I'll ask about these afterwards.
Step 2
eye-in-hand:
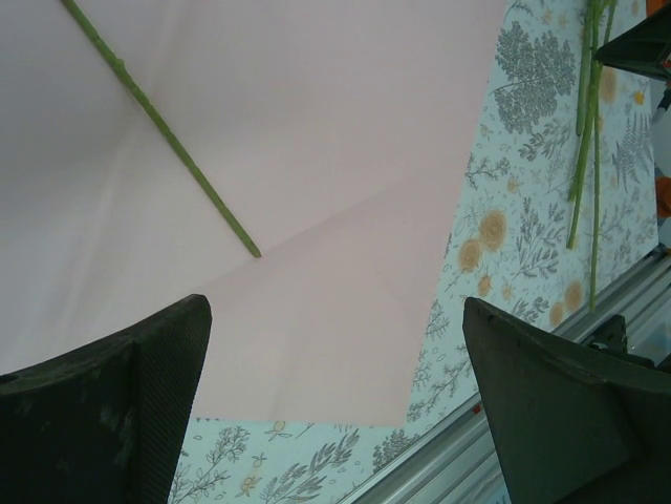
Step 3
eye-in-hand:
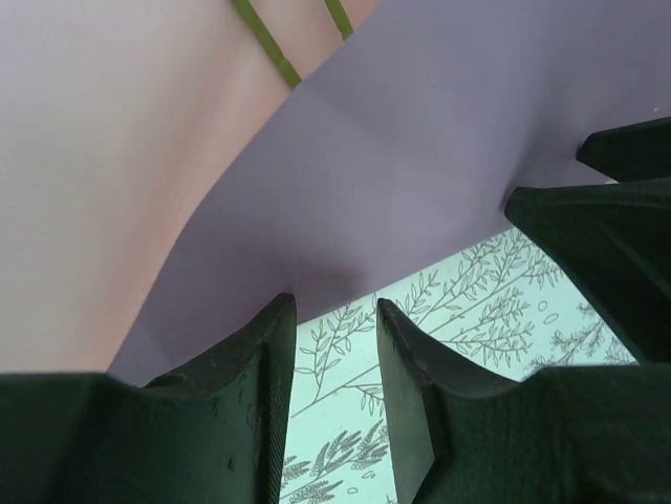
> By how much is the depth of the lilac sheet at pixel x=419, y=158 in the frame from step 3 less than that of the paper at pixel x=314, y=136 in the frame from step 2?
11.9 centimeters
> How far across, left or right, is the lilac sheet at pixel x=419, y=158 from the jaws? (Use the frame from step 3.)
3.4 centimeters to the right
